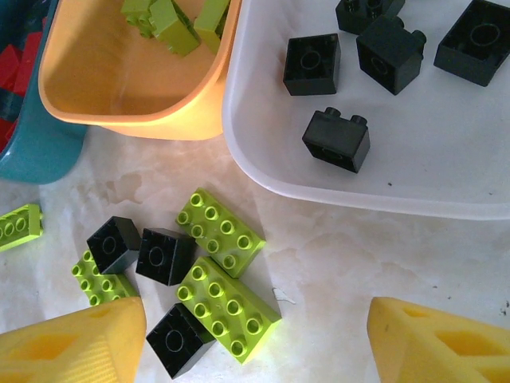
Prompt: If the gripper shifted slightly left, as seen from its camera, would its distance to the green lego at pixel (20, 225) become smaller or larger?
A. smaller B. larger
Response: A

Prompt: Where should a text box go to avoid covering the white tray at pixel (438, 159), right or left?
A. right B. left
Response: B

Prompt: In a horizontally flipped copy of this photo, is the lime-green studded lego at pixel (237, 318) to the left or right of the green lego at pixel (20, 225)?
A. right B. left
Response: B

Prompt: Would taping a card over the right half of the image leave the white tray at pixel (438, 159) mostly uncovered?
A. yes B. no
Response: B

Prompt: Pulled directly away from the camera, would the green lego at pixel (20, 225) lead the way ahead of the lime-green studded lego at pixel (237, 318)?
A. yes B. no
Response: A

